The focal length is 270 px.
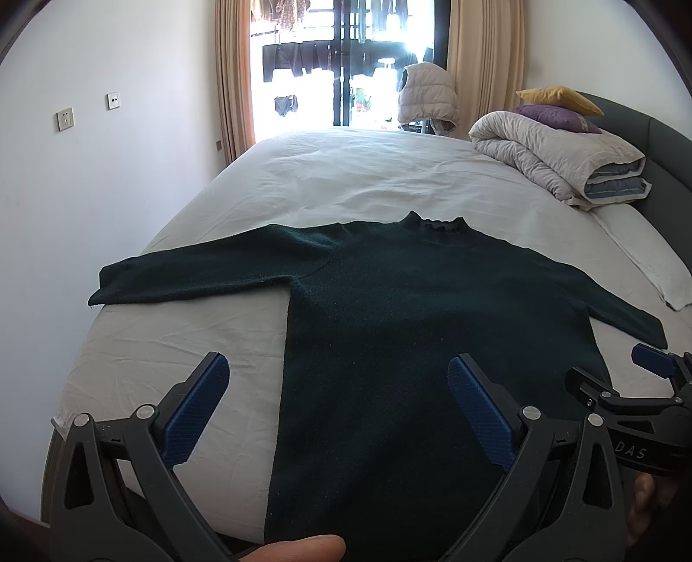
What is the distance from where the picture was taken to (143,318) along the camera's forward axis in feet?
1.123

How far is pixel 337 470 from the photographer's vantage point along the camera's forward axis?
0.212 m

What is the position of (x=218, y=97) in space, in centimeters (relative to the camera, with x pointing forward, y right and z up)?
(183.9, -108.8, 164.1)

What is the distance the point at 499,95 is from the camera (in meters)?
1.766

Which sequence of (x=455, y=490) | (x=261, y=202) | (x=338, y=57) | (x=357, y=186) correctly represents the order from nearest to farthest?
1. (x=455, y=490)
2. (x=261, y=202)
3. (x=357, y=186)
4. (x=338, y=57)

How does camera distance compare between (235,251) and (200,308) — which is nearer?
(200,308)

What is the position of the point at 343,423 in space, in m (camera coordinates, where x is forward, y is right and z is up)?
(0.252, 0.005, -0.152)

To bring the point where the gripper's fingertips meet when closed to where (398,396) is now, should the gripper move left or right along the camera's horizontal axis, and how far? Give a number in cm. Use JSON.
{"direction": "right", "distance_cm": 6.7}

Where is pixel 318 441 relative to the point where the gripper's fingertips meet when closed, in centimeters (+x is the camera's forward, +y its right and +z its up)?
(10.5, -2.0, -13.1)

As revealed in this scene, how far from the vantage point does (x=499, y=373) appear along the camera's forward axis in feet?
0.922

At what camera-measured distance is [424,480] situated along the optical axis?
0.199 metres

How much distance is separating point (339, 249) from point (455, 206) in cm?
39.2

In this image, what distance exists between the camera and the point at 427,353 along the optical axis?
31.2 centimetres

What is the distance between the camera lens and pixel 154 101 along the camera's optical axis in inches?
40.54

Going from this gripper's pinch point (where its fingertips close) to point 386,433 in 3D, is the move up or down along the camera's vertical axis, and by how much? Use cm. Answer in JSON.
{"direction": "down", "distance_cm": 12.4}

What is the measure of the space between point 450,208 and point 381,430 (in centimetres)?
58.0

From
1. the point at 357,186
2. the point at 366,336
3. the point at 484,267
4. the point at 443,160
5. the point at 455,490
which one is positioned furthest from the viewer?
the point at 443,160

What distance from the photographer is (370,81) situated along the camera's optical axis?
2793 millimetres

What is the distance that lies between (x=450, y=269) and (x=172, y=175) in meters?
1.763

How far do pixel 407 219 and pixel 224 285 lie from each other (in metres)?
0.381

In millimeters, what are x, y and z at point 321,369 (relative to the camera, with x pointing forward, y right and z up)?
(299, -21, -106)

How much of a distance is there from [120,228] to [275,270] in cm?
116.2

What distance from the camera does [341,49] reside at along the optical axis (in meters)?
1.831

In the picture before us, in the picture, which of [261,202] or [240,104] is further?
[240,104]

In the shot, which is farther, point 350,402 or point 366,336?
point 366,336

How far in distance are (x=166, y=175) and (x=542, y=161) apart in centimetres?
210.1

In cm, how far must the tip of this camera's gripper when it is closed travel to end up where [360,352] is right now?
19.6
